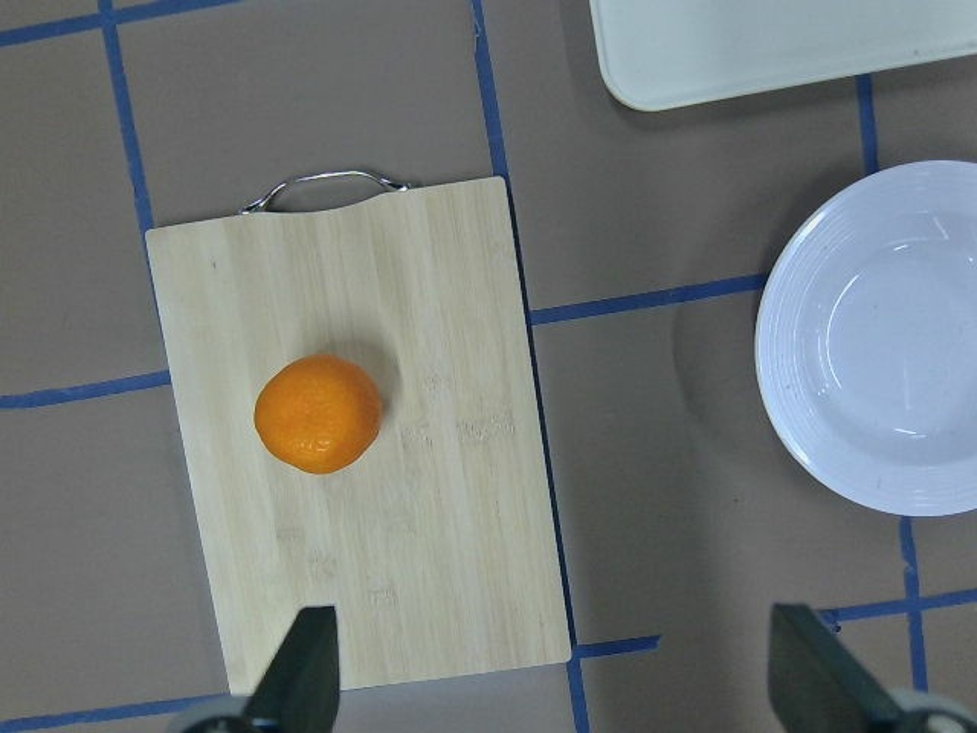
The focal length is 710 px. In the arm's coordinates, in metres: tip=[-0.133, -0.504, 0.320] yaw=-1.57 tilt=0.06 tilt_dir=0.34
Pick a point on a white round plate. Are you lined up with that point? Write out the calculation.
White round plate: pixel (866, 321)
Spot straight below the gripper: (524, 426)
Offset right in the picture ≈ 0.228 m
Offset up in the picture ≈ 0.065 m
Picture right, in the arm's axes = (cos(yaw), sin(yaw)) = (cos(-1.57), sin(-1.57)) = (0.001, -1.000)
Picture up, in the arm's axes = (-sin(yaw), cos(yaw)) = (1.000, 0.001)
Move = offset right × picture right + offset up × picture up = 0.228 × (0.001, -1.000) + 0.065 × (1.000, 0.001) = (0.065, -0.228) m
New position = tip + move = (-0.133, -0.504) + (0.065, -0.228) = (-0.068, -0.732) m
Distance to move = √(0.065² + (-0.228)²) = 0.237 m
Lined up (within 0.02 m)? 0.237 ≥ 0.02, so no
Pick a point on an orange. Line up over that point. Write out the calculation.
Orange: pixel (321, 408)
Spot straight below the gripper: (524, 426)
Offset right in the picture ≈ -0.119 m
Offset up in the picture ≈ 0.023 m
Picture right, in the arm's axes = (cos(yaw), sin(yaw)) = (cos(-1.57), sin(-1.57)) = (0.001, -1.000)
Picture up, in the arm's axes = (-sin(yaw), cos(yaw)) = (1.000, 0.001)
Move = offset right × picture right + offset up × picture up = -0.119 × (0.001, -1.000) + 0.023 × (1.000, 0.001) = (0.023, 0.119) m
New position = tip + move = (-0.133, -0.504) + (0.023, 0.119) = (-0.110, -0.385) m
Distance to move = √(0.023² + 0.119²) = 0.121 m
Lined up before moving (within 0.02 m)? 0.121 ≥ 0.02, so no
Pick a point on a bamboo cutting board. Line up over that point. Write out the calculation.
Bamboo cutting board: pixel (429, 542)
Spot straight below the gripper: (524, 426)
Offset right in the picture ≈ -0.068 m
Offset up in the picture ≈ -0.080 m
Picture right, in the arm's axes = (cos(yaw), sin(yaw)) = (cos(-1.57), sin(-1.57)) = (0.001, -1.000)
Picture up, in the arm's axes = (-sin(yaw), cos(yaw)) = (1.000, 0.001)
Move = offset right × picture right + offset up × picture up = -0.068 × (0.001, -1.000) + (-0.080) × (1.000, 0.001) = (-0.080, 0.068) m
New position = tip + move = (-0.133, -0.504) + (-0.080, 0.068) = (-0.213, -0.436) m
Distance to move = √((-0.080)² + 0.068²) = 0.105 m
Lined up before moving (within 0.02 m)? 0.105 ≥ 0.02, so no
